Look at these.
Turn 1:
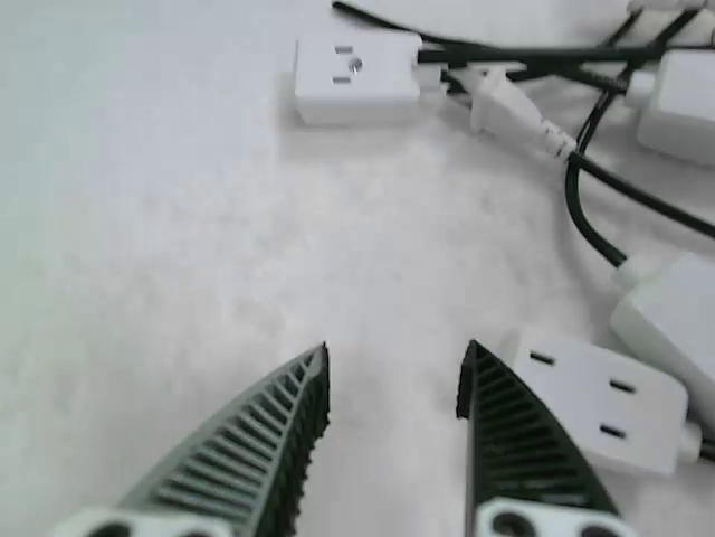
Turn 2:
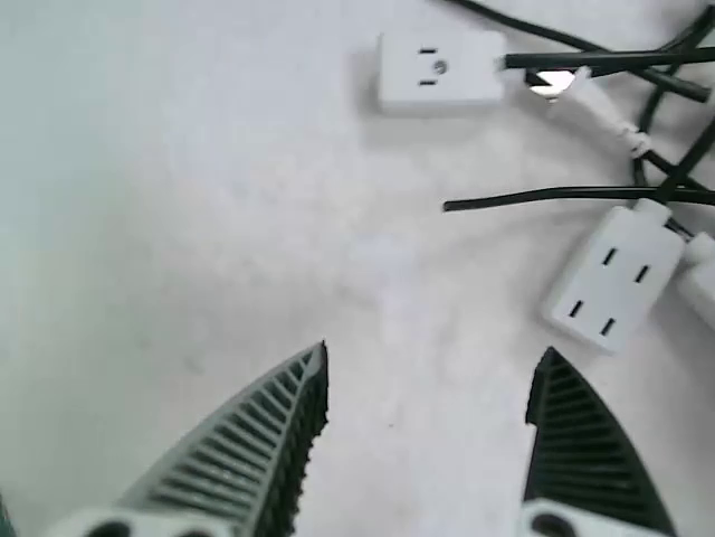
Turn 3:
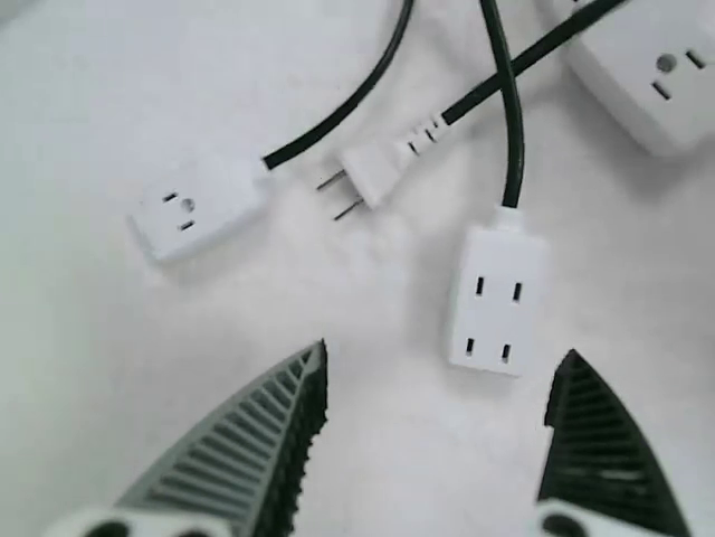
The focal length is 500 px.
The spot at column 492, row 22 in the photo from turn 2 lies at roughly 21 centimeters from the camera.
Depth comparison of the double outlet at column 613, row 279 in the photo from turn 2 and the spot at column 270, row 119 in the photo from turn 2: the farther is the spot at column 270, row 119 in the photo from turn 2.
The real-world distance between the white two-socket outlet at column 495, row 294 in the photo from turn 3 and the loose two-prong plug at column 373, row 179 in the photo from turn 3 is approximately 6 centimeters.
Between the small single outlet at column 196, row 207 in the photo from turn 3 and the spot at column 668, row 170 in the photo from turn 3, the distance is 17 centimeters.
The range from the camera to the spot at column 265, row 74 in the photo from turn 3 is 20 centimeters.
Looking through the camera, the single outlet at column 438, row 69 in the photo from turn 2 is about 20 centimeters away.
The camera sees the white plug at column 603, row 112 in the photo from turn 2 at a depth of 19 centimeters.
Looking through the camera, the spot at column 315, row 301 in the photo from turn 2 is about 22 centimeters away.
